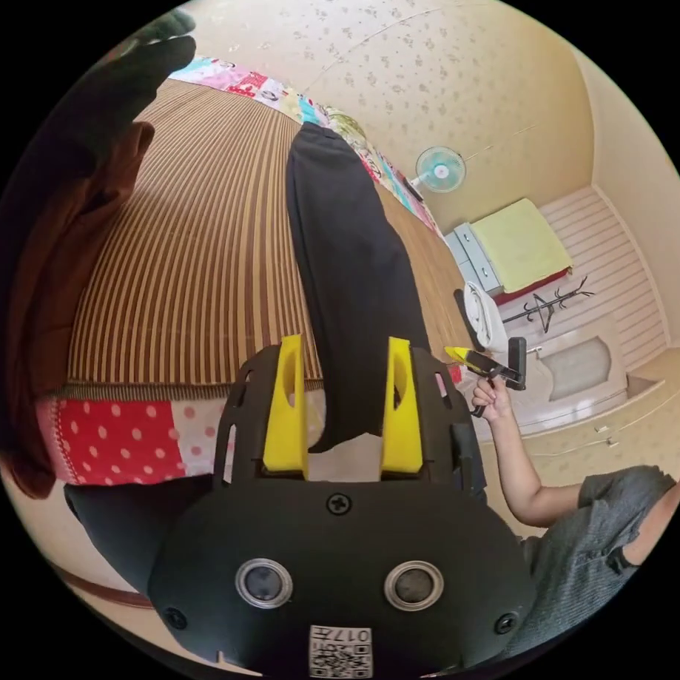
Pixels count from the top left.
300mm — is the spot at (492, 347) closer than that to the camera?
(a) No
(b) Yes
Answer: a
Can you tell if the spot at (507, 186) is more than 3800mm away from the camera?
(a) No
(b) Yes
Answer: a
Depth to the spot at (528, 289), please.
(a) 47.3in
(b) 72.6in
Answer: b
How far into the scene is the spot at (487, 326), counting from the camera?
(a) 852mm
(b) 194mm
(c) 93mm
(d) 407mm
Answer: a
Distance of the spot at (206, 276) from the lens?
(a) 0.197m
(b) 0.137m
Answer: a
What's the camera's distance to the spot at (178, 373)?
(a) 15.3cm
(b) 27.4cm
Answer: a
